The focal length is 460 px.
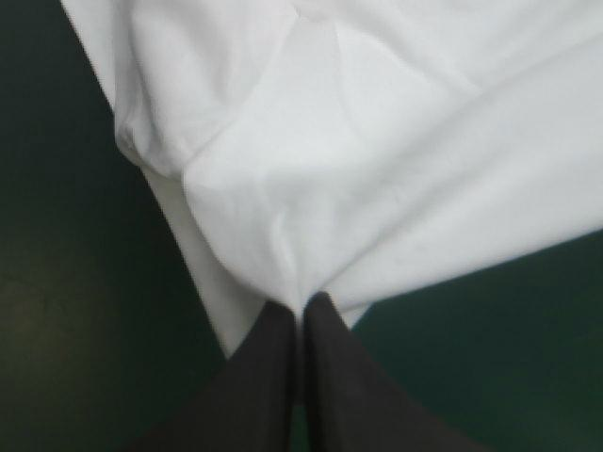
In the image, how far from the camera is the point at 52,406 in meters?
0.23

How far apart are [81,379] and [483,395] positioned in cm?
21.6

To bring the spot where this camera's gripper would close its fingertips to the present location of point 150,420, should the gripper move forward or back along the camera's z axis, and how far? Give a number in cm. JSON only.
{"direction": "forward", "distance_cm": 12.0}

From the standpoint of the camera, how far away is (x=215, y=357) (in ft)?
0.79

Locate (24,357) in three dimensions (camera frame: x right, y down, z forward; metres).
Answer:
(-0.133, 0.075, 0.229)

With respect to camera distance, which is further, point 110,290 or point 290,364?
point 110,290

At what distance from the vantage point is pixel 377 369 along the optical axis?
8.0 cm

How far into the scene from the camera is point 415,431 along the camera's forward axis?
6.2cm

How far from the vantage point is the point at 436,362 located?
0.26 meters

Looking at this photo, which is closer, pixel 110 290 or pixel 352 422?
pixel 352 422

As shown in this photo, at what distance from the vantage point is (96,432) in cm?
23.5

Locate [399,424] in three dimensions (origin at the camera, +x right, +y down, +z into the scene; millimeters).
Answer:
(14, 30, 64)

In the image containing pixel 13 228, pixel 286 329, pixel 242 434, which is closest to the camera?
pixel 242 434

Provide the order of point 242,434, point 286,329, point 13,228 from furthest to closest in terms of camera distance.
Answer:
point 13,228 > point 286,329 > point 242,434

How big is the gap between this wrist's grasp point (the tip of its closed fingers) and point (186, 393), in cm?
15.0

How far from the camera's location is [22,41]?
0.22 metres

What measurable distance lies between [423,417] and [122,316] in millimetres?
202

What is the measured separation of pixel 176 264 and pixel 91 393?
7.7cm

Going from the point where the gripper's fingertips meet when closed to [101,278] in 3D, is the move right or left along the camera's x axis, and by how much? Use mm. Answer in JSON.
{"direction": "left", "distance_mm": 99}

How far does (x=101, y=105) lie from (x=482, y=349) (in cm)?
24.0

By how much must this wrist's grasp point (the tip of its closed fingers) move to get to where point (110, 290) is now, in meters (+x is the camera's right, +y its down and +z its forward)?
(-0.095, 0.012, 0.113)

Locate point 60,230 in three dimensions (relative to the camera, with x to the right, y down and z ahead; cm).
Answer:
(-11.5, 1.3, 22.7)

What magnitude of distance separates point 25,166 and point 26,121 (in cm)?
2.1

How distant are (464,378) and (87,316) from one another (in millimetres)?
204

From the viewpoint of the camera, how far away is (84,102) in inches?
8.82

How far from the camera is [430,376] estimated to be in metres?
0.26

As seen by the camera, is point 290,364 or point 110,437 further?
point 110,437
